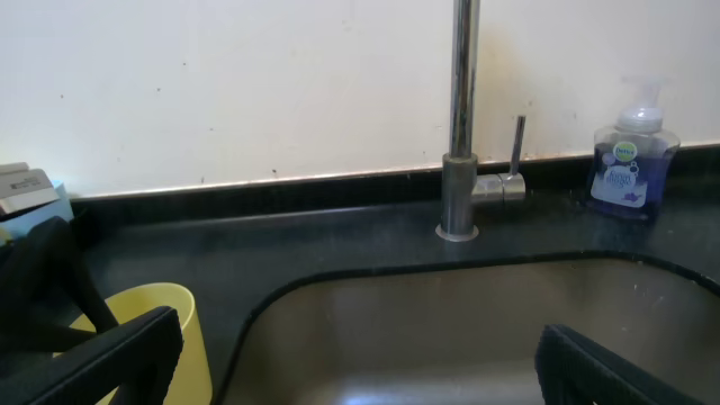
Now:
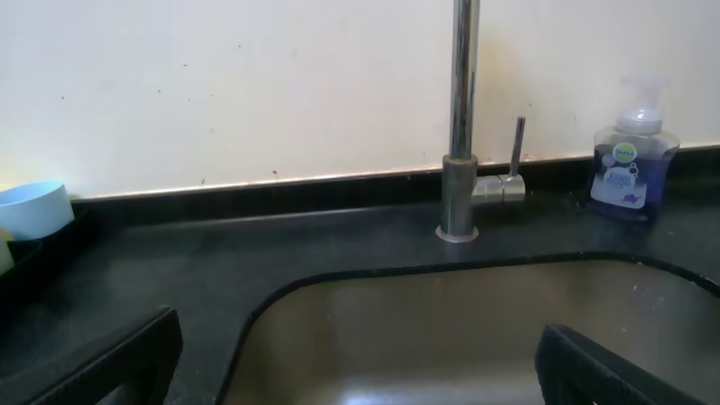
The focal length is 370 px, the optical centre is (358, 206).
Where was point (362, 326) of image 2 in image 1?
[362, 325]
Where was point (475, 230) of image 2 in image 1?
[475, 228]
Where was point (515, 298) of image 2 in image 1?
[515, 297]
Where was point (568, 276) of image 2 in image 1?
[568, 275]
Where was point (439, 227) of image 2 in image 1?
[439, 226]
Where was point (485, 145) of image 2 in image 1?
[485, 144]
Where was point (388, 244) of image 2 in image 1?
[388, 243]
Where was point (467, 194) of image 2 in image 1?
[467, 192]
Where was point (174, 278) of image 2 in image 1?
[174, 277]
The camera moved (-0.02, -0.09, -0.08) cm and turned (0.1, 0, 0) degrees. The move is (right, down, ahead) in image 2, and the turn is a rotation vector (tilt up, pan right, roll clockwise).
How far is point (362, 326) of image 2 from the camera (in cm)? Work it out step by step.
Same point in image 1: (362, 325)
Lens distortion: small
Corrected for the turn = (362, 325) rotated by (-0.1, 0, 0) degrees = (362, 326)
Disparity in x = 362 - 362 = 0 px, too small to triangulate
Estimated depth: about 40.1 cm
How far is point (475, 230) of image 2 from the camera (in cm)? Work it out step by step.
Same point in image 1: (475, 228)
Lens distortion: small
Corrected for the turn = (475, 228) rotated by (-0.1, 0, 0) degrees = (475, 229)
Disparity in y = 229 - 230 = -1 px, too small to triangulate
Estimated depth: about 42.8 cm
